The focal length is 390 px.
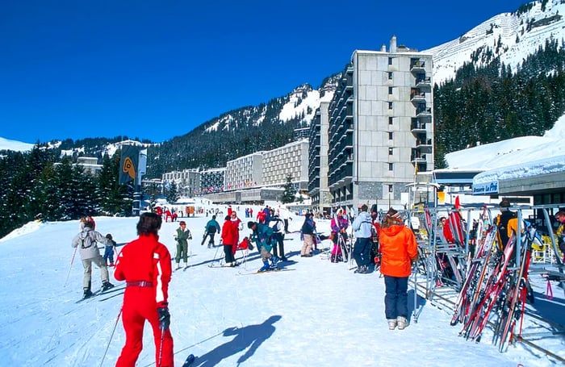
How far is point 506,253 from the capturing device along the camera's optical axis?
17.7 feet

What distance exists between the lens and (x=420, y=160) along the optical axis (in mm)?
48875

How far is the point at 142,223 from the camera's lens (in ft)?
13.5

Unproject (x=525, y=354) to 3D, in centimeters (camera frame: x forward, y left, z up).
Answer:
(499, -309, -217)

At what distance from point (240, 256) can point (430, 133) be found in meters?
40.3

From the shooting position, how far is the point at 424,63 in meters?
50.1

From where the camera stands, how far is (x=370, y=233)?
1134 cm

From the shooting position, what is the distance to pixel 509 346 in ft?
17.3

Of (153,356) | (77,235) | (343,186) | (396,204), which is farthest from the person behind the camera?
(343,186)

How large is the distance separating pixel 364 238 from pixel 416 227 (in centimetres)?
230

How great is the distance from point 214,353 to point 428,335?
316 cm

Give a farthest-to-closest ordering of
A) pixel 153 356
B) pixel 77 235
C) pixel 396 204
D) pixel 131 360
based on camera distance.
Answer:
pixel 396 204 → pixel 77 235 → pixel 153 356 → pixel 131 360

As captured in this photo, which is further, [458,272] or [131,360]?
[458,272]

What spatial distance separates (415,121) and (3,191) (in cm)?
6101

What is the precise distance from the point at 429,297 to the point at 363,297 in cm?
134

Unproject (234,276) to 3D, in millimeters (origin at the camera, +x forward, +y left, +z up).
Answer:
(11414, 1396, -2697)

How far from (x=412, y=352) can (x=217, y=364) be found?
8.30ft

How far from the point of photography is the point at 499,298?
5.65 meters

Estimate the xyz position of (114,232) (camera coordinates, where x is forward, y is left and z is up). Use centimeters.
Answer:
(2808, 1203, -352)

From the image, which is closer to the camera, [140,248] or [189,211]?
[140,248]

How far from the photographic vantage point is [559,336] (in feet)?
18.4

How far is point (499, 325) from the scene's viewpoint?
5.47 m

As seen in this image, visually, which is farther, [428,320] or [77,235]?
[77,235]
